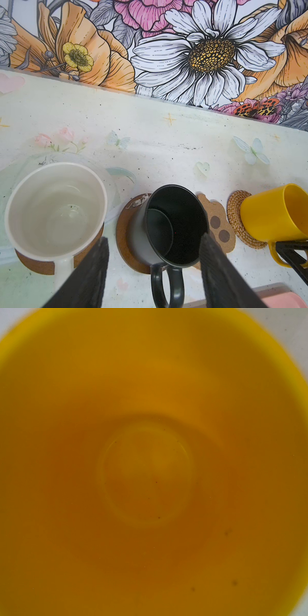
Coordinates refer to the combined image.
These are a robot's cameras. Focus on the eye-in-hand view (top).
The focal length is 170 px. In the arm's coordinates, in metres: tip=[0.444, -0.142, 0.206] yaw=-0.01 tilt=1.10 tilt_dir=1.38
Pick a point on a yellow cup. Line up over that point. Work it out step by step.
Yellow cup: pixel (281, 213)
Going straight down, the gripper lands at: (108, 266)
Gap right in the picture ≈ 0.239 m
Gap up in the picture ≈ 0.059 m
Picture right, in the arm's axes = (cos(yaw), sin(yaw)) = (cos(-0.01), sin(-0.01)) = (1.000, -0.010)
Picture up, in the arm's axes = (-sin(yaw), cos(yaw)) = (0.010, 1.000)
Move = gap right × picture right + gap up × picture up = 0.239 × (1.000, -0.010) + 0.059 × (0.010, 1.000) = (0.240, 0.057) m
Goal = tip + move = (0.444, -0.142) + (0.240, 0.057) = (0.684, -0.085) m
Distance to move = √(0.240² + 0.057²) = 0.247 m
Already lined up (within 0.02 m)? 0.247 ≥ 0.02, so no
